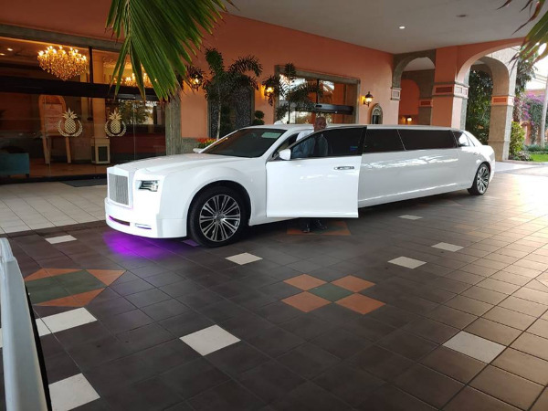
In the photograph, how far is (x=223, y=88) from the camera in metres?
11.5

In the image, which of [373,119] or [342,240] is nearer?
[342,240]

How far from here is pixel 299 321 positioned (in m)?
3.46

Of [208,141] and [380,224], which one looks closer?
[380,224]

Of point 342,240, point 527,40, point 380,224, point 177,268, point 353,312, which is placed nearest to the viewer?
point 527,40

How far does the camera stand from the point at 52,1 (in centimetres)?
992

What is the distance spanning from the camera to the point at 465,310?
3695 millimetres

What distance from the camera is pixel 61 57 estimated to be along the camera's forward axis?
10.4 m

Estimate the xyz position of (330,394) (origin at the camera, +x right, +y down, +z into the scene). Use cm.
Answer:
(33, 110, 253)

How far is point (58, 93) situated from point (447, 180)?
9256 millimetres

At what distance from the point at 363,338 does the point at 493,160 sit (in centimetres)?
836

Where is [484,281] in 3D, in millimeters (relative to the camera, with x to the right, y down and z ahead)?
(2127, 770, 4391)

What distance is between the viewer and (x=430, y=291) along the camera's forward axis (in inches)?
162

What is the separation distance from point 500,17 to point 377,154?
8593 mm

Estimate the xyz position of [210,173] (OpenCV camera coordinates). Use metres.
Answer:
(-0.78, -0.40, 5.31)

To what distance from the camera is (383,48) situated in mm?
17266

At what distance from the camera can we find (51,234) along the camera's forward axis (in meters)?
6.00

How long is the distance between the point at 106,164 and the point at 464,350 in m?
11.0

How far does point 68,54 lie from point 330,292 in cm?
963

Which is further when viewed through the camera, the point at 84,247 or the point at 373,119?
the point at 373,119

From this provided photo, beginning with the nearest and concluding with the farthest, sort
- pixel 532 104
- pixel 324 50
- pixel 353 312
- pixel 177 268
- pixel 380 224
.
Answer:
pixel 353 312 < pixel 177 268 < pixel 380 224 < pixel 324 50 < pixel 532 104

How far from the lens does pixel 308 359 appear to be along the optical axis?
2904mm

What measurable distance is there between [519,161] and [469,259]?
1672 centimetres
